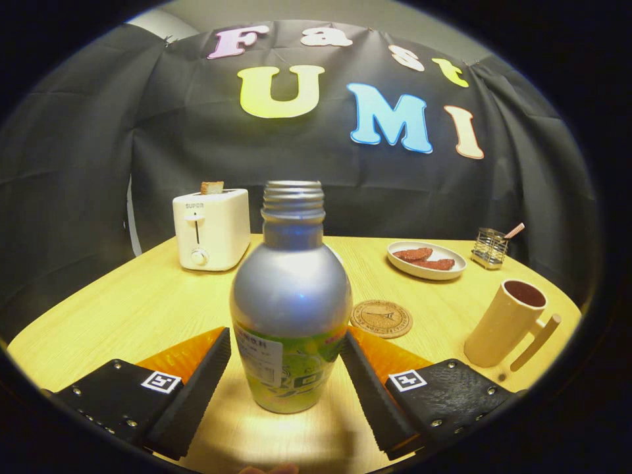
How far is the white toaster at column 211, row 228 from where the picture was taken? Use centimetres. Depth: 30.9 centimetres.
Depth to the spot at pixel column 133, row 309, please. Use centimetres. Close to 20.2 centimetres.
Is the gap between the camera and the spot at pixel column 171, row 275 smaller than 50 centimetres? yep
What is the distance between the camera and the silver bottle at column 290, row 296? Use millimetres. About 82 millimetres.
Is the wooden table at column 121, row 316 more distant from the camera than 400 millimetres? nope
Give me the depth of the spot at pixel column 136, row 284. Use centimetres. Approximately 26.0 centimetres.
